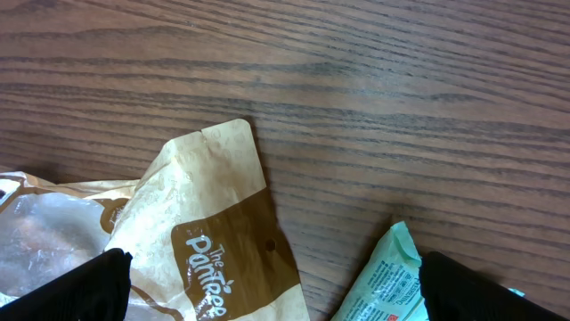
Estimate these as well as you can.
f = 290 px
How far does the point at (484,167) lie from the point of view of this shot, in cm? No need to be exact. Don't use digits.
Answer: Sixteen centimetres
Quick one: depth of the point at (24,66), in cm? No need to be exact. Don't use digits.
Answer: Nineteen centimetres
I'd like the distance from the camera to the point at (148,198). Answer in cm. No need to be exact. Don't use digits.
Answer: Sixteen centimetres
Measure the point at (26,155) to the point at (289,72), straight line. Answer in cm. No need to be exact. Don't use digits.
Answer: Nineteen centimetres
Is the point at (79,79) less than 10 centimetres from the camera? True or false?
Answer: False
